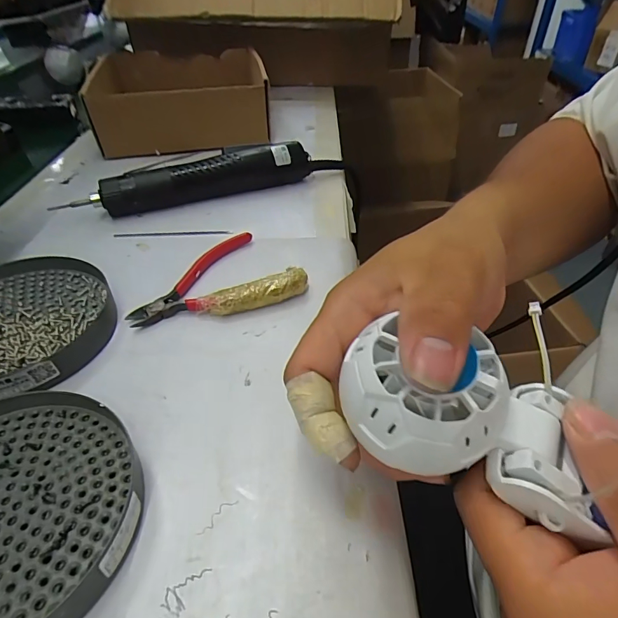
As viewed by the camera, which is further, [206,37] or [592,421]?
[206,37]

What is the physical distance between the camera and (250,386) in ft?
0.788

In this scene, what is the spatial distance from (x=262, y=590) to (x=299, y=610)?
16mm

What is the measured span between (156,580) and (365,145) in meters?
1.188

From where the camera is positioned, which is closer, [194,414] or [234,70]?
[194,414]

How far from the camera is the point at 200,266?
31.6 centimetres

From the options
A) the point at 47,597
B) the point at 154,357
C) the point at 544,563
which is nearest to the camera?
the point at 544,563

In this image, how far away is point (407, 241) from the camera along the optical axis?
185 millimetres

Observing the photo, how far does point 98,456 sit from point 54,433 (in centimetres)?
2.9

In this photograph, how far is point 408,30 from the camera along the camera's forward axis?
1885 mm

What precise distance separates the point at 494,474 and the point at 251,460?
0.364 ft

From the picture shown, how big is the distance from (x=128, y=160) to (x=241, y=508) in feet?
1.421

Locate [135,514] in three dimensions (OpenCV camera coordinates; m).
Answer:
(-0.074, 0.088, 0.177)

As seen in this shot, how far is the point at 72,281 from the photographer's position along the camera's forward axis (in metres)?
0.295

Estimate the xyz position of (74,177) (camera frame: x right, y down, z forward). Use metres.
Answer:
(-0.255, -0.142, 0.448)

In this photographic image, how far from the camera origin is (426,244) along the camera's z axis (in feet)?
0.570

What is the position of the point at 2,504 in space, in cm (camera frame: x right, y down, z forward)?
(-13.4, 8.6, 18.1)

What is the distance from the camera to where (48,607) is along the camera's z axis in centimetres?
15.3

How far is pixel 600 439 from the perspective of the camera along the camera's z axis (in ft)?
0.466

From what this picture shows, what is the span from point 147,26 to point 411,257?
2.052 ft

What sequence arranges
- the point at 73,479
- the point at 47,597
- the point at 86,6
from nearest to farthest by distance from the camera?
1. the point at 47,597
2. the point at 73,479
3. the point at 86,6

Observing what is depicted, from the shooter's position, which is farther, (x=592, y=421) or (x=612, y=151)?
(x=612, y=151)

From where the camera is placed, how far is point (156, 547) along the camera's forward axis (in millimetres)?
177
